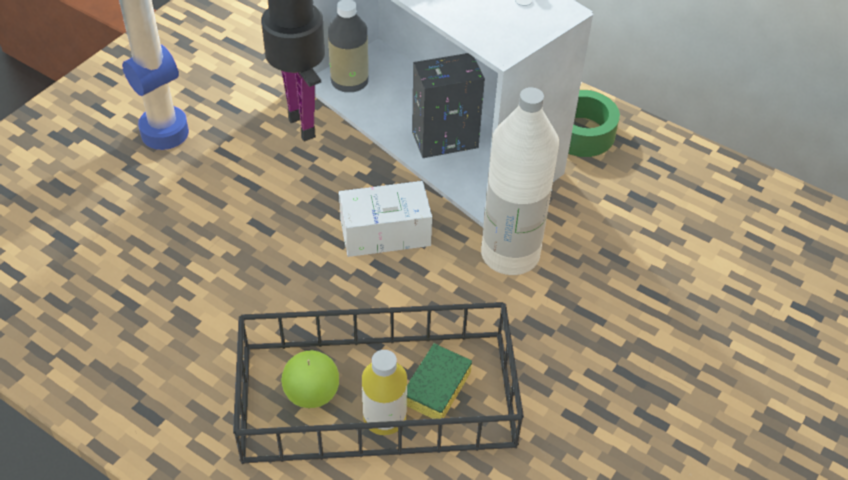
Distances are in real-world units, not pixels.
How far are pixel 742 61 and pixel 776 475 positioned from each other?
837 mm

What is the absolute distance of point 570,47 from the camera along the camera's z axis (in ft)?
4.68

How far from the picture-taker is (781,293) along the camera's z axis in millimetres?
1512

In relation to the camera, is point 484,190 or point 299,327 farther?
point 484,190

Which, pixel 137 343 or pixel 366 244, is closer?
pixel 137 343

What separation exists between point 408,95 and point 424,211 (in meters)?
0.32

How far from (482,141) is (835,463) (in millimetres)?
717

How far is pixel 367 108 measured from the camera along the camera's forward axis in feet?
5.69

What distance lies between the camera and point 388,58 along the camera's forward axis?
1818mm

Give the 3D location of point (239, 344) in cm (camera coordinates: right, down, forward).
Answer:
(-23.8, 13.5, 133.9)

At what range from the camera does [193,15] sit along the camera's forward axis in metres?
1.90

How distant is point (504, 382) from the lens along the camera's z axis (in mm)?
1394

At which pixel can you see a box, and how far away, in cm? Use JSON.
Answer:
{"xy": [447, 104], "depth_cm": 158.5}

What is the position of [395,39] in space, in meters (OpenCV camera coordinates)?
(-0.050, -0.350, 1.815)

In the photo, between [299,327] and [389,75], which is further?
[389,75]

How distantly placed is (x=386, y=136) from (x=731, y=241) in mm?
567

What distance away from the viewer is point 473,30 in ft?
4.56

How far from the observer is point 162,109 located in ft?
5.33
